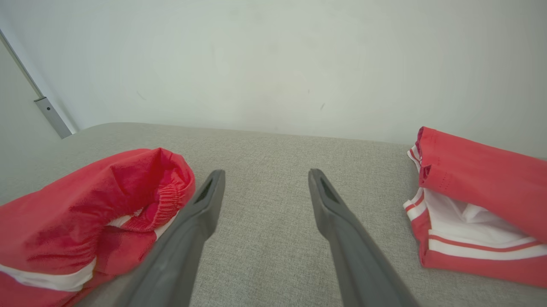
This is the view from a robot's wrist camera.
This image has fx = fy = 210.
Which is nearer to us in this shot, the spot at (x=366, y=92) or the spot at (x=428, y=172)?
The spot at (x=428, y=172)
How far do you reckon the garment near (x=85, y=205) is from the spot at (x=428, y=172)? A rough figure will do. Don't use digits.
Twenty-eight centimetres
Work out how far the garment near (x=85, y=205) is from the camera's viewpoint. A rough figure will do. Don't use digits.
Fifteen centimetres
